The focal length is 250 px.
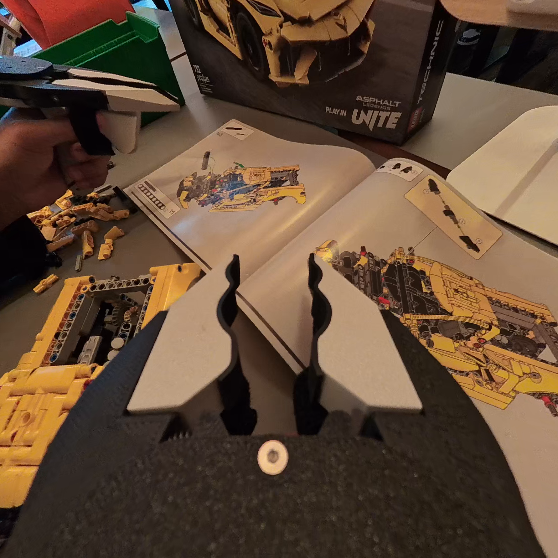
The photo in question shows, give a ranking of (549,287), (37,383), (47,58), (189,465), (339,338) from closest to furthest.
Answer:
(189,465), (339,338), (37,383), (549,287), (47,58)

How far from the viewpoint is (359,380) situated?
2.68 inches

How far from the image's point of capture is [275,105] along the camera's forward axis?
0.36 metres

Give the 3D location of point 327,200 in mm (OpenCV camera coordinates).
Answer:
(44, -72, 235)

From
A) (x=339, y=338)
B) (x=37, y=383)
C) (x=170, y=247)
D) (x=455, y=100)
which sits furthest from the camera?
(x=455, y=100)

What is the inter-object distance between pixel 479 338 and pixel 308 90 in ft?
1.05

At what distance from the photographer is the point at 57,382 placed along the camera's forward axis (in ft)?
0.45

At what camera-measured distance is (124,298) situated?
221 mm

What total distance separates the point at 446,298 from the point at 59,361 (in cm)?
27.6

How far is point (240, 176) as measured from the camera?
30.7 cm

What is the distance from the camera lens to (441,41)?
22.2 centimetres

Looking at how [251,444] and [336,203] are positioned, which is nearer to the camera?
[251,444]

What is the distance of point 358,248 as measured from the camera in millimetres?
186

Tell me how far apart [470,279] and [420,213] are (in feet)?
0.20

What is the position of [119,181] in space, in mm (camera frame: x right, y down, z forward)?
(-233, -143, 369)

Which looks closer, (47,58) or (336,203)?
(336,203)

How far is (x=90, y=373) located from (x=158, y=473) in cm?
12.4

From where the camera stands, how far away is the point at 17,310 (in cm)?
27.2

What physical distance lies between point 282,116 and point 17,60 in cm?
28.2

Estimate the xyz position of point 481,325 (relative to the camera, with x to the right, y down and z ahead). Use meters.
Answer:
(0.135, 0.031, 0.168)

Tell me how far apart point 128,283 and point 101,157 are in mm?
181

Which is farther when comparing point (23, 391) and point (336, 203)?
point (336, 203)

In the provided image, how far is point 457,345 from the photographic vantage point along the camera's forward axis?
0.539ft
